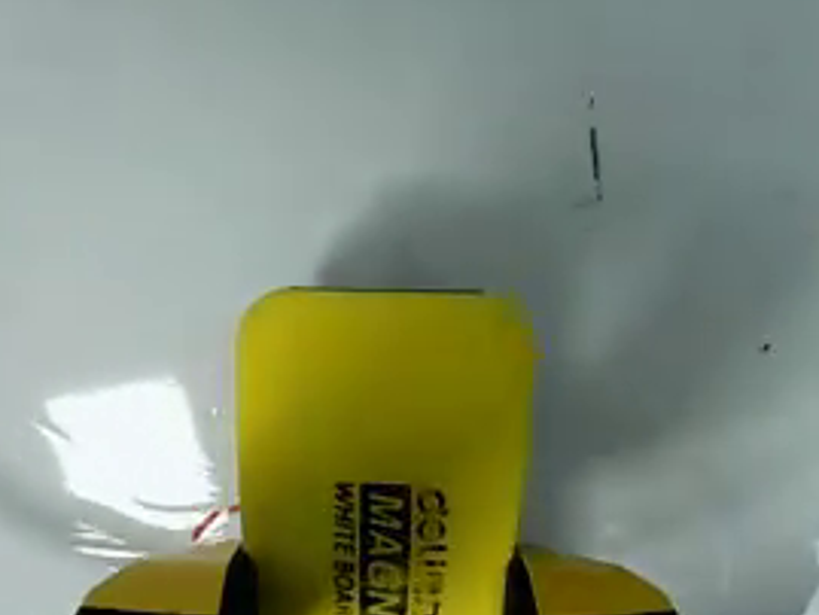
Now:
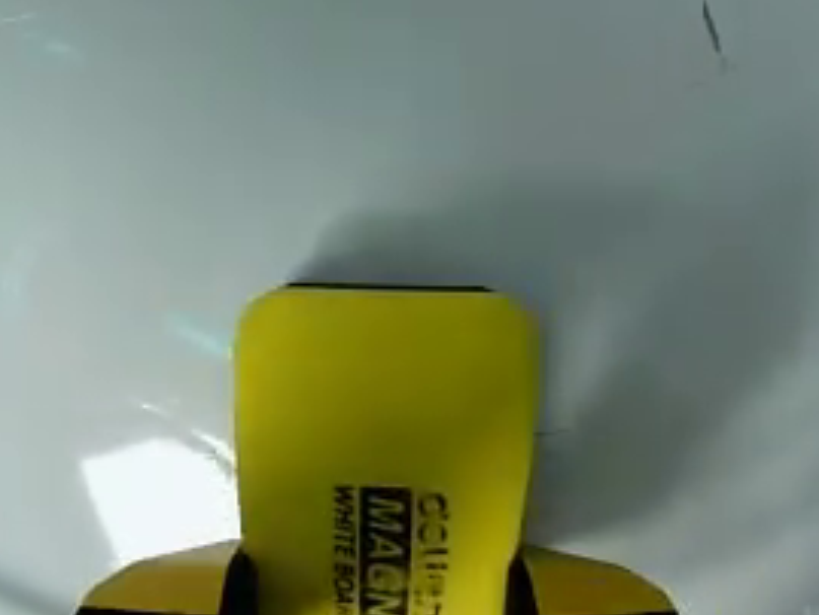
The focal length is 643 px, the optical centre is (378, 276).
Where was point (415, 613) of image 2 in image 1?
moved
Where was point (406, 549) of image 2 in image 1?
moved
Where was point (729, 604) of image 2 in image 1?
out of view
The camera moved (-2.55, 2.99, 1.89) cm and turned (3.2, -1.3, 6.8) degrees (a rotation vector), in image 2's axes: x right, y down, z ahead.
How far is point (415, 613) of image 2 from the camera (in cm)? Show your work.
Same point in image 1: it moved, so can't triangulate
Depth by eye ≈ 9.2 cm
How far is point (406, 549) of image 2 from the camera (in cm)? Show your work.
Same point in image 1: it moved, so can't triangulate
Depth by eye ≈ 9.2 cm
